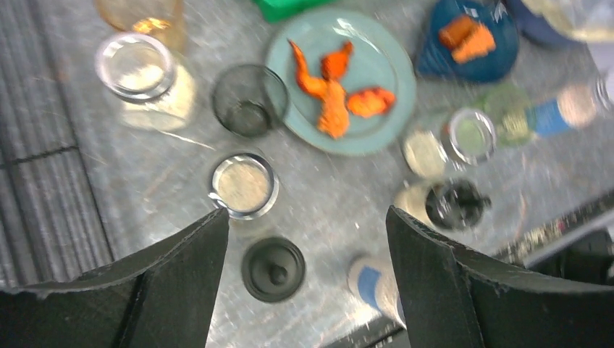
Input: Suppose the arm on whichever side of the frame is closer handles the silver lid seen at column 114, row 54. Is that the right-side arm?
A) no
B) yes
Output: A
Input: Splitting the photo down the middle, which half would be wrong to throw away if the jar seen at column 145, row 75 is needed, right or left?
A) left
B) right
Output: A
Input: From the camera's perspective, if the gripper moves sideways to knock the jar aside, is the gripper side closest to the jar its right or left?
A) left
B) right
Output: A
